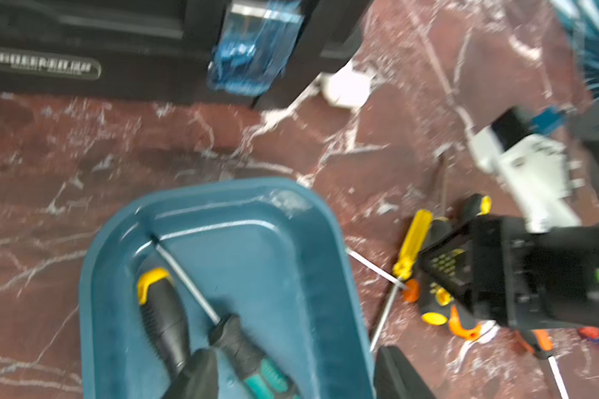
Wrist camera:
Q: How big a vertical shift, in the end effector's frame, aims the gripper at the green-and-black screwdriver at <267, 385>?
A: 143 mm down.
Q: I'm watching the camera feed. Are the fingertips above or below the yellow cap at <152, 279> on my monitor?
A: Below.
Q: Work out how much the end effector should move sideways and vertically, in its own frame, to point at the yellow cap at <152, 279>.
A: 95 mm left, 84 mm down.
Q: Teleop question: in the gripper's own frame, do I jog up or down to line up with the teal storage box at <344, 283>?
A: Down.
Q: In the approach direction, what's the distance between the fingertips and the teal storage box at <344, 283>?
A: 123 mm.
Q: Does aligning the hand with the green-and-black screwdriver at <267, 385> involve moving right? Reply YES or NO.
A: NO.
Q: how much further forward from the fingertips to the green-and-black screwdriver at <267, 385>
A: 85 mm.
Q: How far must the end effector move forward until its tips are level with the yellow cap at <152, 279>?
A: 115 mm.
